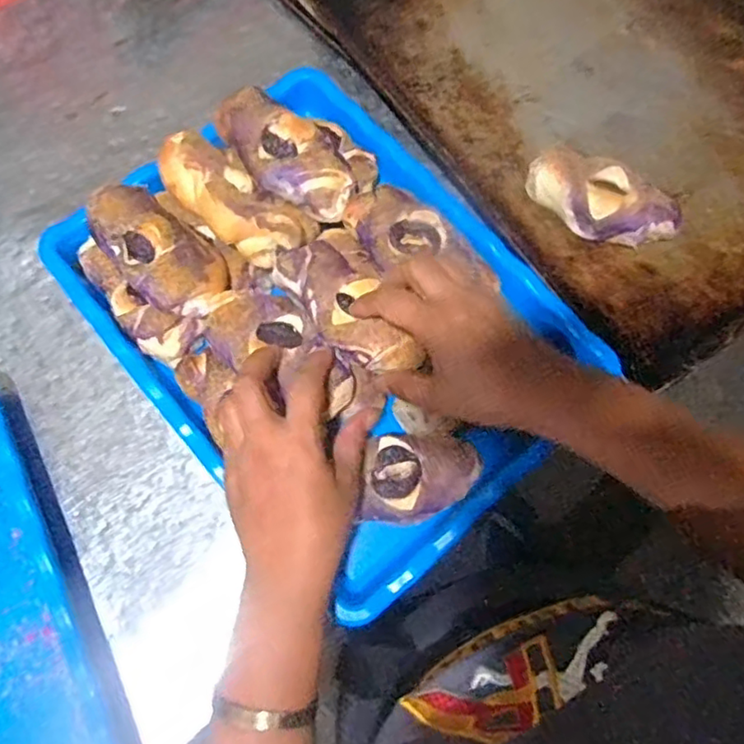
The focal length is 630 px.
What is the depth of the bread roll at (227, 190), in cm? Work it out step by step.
Edge pixels: (164, 142), (299, 246)
Physical size ≈ 13.1 cm
Size in the image = sqrt((299 - 164)^2 + (246 - 142)^2) = 170 px
Depth = focal length * physical size / size in the image = 630 * 13.1 / 170 = 48.5 cm
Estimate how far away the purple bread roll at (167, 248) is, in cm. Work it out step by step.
Edge pixels: (93, 193), (217, 296)
Physical size ≈ 11.5 cm
Size in the image = sqrt((217 - 93)^2 + (296 - 193)^2) = 161 px
Depth = focal length * physical size / size in the image = 630 * 11.5 / 161 = 45.0 cm
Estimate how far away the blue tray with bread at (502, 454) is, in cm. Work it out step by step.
Edge pixels: (147, 162), (470, 529)
Physical size ≈ 35.9 cm
Size in the image = sqrt((470 - 147)^2 + (529 - 162)^2) = 489 px
Depth = focal length * physical size / size in the image = 630 * 35.9 / 489 = 46.3 cm
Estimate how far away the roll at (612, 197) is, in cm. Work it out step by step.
Edge pixels: (541, 153), (667, 240)
Physical size ≈ 12.2 cm
Size in the image = sqrt((667 - 541)^2 + (240 - 153)^2) = 153 px
Depth = focal length * physical size / size in the image = 630 * 12.2 / 153 = 50.2 cm
